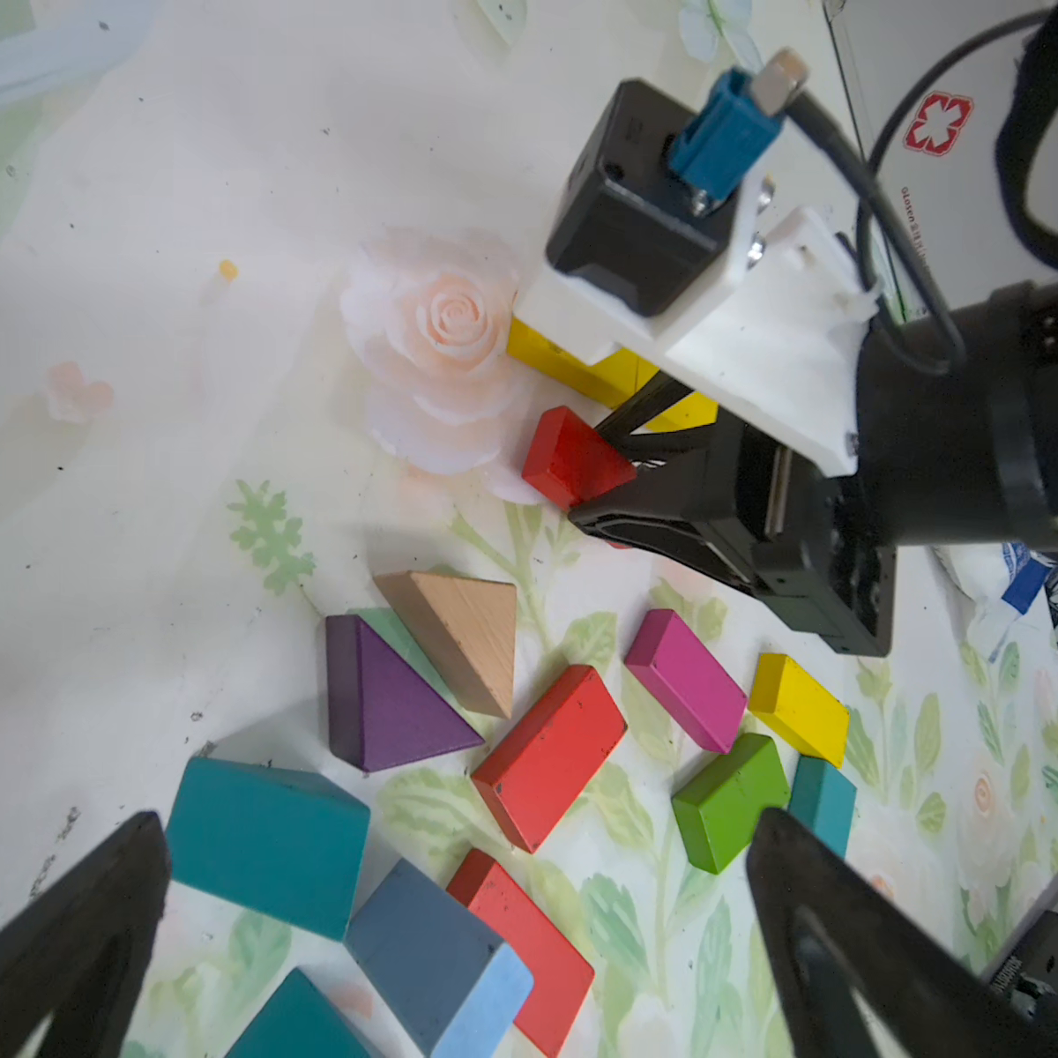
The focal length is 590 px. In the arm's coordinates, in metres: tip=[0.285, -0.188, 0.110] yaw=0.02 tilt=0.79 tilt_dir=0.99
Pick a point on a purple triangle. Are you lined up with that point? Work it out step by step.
Purple triangle: at (388, 715)
Where the gripper would land if lowered vertically: (299, 735)
Gap right in the image ≈ 0.018 m
Gap up in the image ≈ 0.008 m
Image right, in the arm's axes = (cos(yaw), sin(yaw)) = (cos(0.02), sin(0.02)) = (1.000, 0.020)
Image up, in the arm's axes = (-sin(yaw), cos(yaw)) = (-0.020, 1.000)
Move = gap right × image right + gap up × image up = 0.018 × (1.000, 0.020) + 0.008 × (-0.020, 1.000) = (0.018, 0.008) m
Goal = tip + move = (0.285, -0.188) + (0.018, 0.008) = (0.303, -0.180) m
Distance to move = √(0.018² + 0.008²) = 0.01970 m
Lined up (within 0.02 m)? 0.01970 < 0.02, so yes
